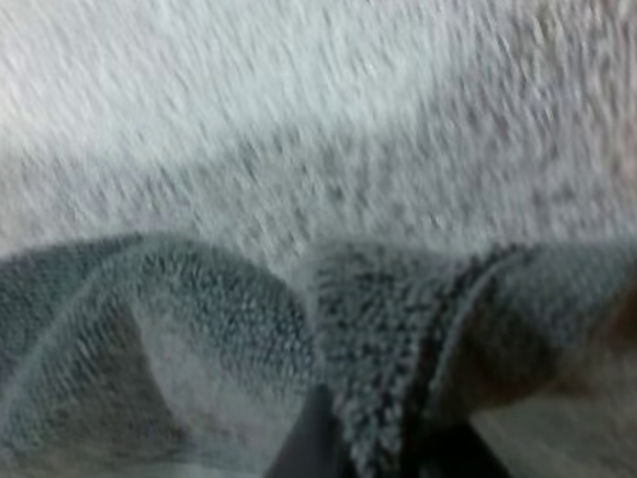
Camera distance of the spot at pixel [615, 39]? 17.0 cm
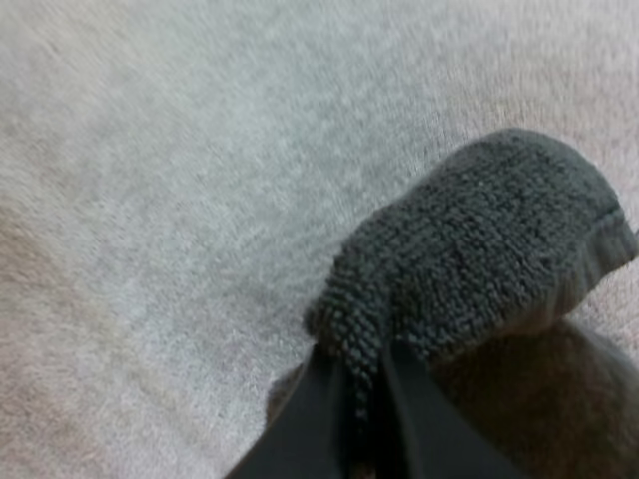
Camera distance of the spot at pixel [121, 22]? 29.5 cm
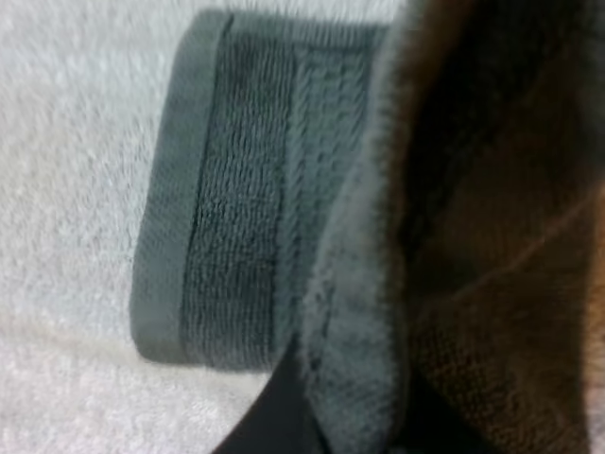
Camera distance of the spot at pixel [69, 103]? 24.6 cm
